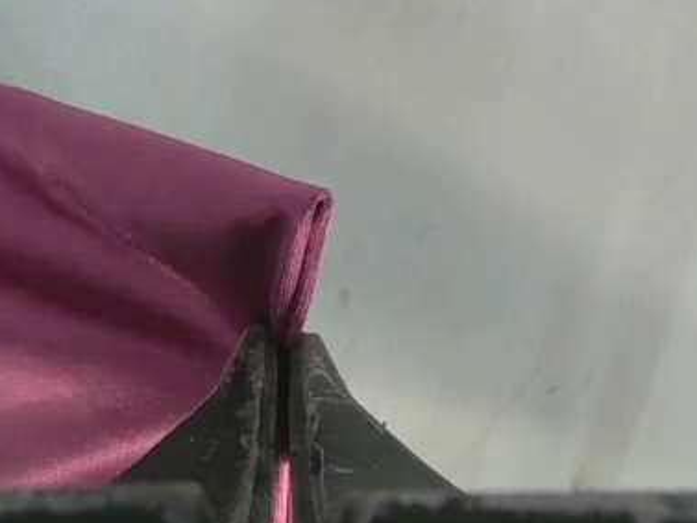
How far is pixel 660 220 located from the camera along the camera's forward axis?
689 millimetres

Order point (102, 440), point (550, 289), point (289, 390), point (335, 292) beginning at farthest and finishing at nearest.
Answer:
point (550, 289) > point (335, 292) > point (102, 440) > point (289, 390)

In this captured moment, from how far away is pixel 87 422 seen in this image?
283 millimetres

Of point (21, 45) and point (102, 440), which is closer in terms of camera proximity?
point (102, 440)

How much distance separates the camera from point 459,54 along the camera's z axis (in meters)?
0.49

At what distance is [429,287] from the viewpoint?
0.51 m

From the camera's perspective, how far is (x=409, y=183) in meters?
0.48

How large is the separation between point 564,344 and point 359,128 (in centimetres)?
27.6

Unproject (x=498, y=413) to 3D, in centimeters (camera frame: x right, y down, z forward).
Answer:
(10.7, 11.0, 58.4)

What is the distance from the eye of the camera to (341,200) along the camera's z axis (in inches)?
17.75

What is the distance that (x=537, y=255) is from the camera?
0.58 meters

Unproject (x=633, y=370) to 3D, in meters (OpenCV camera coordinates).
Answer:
(0.244, 0.094, 0.702)

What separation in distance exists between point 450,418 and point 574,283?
15.4 cm

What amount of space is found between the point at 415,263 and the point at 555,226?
14.6cm

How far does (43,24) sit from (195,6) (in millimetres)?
75

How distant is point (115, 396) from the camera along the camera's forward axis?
0.28 m

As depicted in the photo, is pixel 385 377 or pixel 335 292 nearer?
pixel 335 292

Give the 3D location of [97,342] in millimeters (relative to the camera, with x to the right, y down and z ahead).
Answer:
(-87, 28, 269)

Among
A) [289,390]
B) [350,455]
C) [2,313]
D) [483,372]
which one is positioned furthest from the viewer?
[483,372]

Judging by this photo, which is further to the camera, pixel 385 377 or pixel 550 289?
pixel 550 289

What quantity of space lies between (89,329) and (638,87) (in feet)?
1.66

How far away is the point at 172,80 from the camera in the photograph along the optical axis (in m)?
0.37

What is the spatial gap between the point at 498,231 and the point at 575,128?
0.350ft
